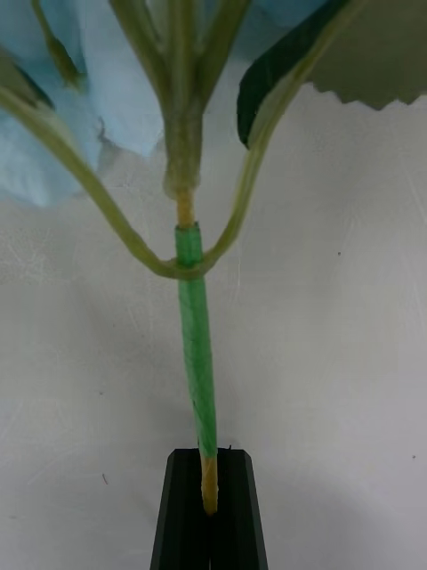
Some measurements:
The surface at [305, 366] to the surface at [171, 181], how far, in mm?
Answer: 65 millimetres
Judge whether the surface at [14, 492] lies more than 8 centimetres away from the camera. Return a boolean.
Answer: true
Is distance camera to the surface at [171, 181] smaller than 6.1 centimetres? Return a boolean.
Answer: false
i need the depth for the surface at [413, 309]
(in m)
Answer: 0.100 metres
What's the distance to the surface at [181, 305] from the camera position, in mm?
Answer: 97 millimetres
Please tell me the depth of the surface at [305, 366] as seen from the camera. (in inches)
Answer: 4.1 inches
